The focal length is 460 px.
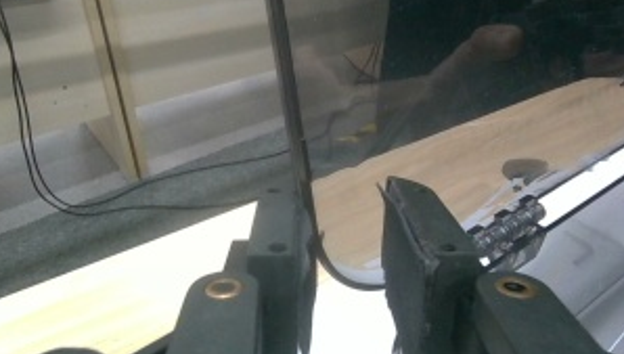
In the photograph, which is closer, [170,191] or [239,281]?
[239,281]

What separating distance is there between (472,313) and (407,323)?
0.016m

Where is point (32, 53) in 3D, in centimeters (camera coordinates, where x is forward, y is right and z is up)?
(104.8, -65.5, 28.9)

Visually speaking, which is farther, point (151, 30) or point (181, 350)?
point (151, 30)

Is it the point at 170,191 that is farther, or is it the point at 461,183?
the point at 170,191

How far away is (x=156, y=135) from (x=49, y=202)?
40.3cm

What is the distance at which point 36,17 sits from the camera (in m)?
1.019

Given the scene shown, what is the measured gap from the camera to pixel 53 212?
1.294 m

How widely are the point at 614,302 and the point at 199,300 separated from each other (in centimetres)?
24.1

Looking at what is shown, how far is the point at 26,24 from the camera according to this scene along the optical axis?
101.0 centimetres

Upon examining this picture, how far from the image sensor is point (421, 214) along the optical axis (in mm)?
91

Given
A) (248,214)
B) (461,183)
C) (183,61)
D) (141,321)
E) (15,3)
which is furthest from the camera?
(183,61)

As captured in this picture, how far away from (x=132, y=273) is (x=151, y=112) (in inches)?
54.10

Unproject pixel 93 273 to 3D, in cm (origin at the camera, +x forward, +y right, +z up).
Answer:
(26.4, -13.0, -5.7)

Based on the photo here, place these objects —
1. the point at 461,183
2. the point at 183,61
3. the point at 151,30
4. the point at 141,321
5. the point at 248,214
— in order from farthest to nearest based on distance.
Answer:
the point at 183,61
the point at 151,30
the point at 248,214
the point at 141,321
the point at 461,183

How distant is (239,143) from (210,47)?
0.390 m

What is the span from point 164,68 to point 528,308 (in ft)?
4.423

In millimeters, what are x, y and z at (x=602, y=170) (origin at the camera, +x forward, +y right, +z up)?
(165, 104, 2)

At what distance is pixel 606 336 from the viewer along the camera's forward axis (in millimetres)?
216

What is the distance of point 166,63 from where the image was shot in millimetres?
1290

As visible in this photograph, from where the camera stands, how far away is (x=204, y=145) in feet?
5.244

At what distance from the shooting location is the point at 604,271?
224 millimetres

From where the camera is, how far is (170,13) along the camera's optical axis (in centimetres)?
122.4
